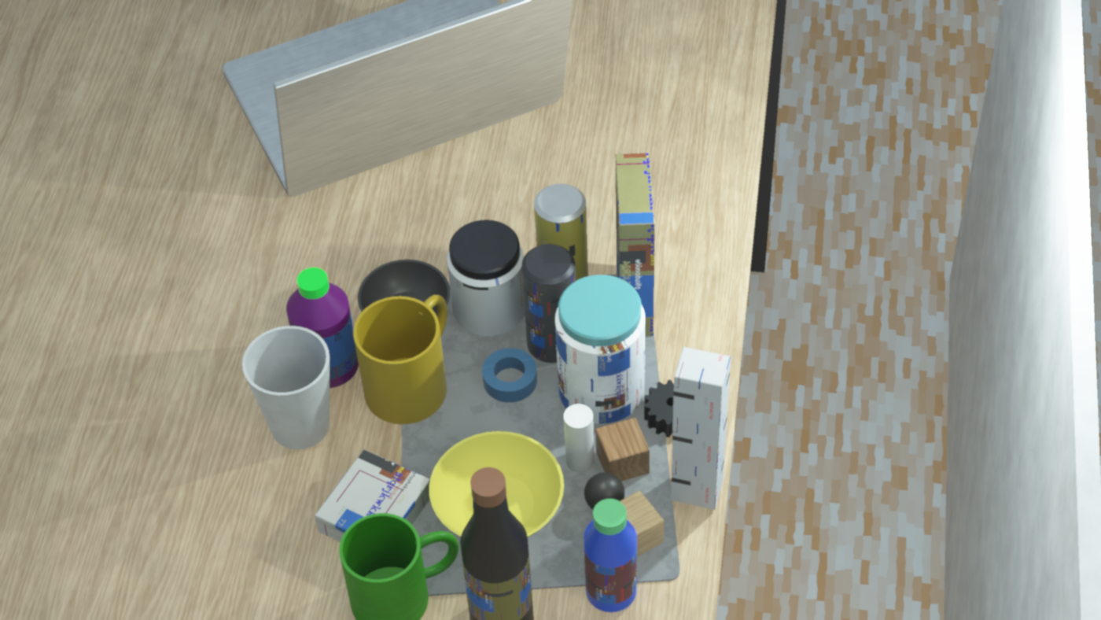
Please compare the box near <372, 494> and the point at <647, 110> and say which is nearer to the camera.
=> box near <372, 494>
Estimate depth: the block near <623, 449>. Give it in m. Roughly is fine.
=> 1.9
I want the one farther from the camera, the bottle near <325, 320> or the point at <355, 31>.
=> point at <355, 31>
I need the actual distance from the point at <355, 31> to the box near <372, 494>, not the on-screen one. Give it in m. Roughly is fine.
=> 0.7
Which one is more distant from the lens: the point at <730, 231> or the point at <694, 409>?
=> point at <730, 231>
